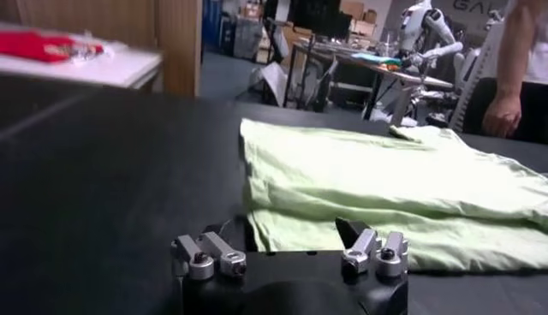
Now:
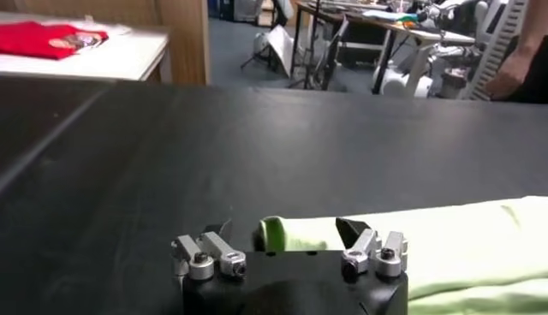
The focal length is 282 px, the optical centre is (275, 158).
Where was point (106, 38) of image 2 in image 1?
[101, 51]
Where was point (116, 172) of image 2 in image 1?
[84, 157]
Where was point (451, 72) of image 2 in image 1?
[435, 116]
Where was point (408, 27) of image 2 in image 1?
[391, 69]
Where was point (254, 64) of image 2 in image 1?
[249, 97]
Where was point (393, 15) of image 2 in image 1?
[378, 58]
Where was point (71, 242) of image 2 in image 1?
[24, 210]
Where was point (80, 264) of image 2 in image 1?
[28, 228]
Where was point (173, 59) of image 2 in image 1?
[166, 79]
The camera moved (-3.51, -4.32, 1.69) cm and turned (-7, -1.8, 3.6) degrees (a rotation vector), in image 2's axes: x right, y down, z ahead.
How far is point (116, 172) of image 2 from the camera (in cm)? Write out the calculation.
Same point in image 1: (84, 157)
Lens distortion: small
With the camera's turn undone = (84, 157) rotated by (7, 1.8, -3.6) degrees = (95, 134)
Parallax in y = 134 − 172 = -38 px
Pixels from centre = 134 − 158 = -24 px
Depth = (focal length × move down − pixels from centre × move ahead) / parallax = (282 × (-4.32) − (-24) × 1.69) / (-38) = (-1218.24 − (-40.56)) / (-38) = -1177.68 / (-38) = 31.0 cm
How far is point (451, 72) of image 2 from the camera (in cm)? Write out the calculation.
Same point in image 1: (435, 116)
Lens distortion: small
With the camera's turn undone = (435, 116) rotated by (7, 1.8, -3.6) degrees = (448, 68)
Parallax in y = 68 − 72 = -4 px, too small to triangulate
Depth by eye ≈ 295.2 cm
